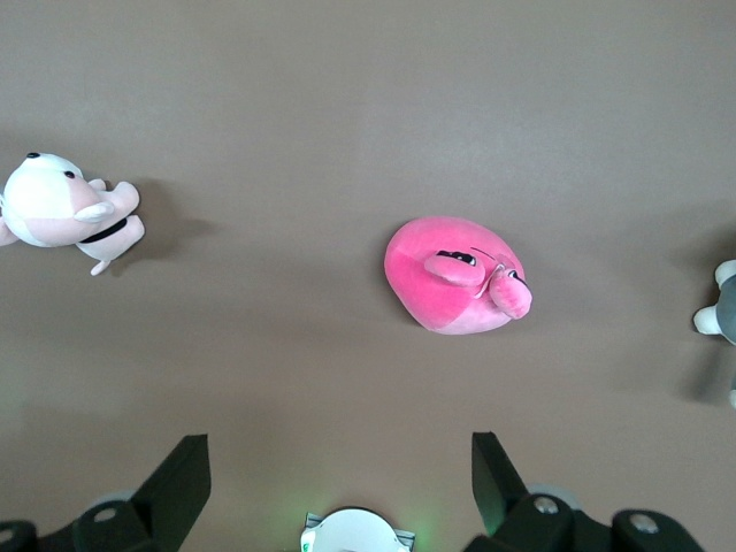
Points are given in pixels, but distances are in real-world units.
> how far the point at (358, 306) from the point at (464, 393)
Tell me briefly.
They're about 21.5 cm apart.
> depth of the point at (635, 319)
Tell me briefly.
Estimated at 65.3 cm.
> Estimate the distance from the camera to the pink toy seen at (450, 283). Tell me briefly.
I'd say 50.2 cm.
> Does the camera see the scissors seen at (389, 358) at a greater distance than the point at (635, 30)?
I don't see any scissors in this image.
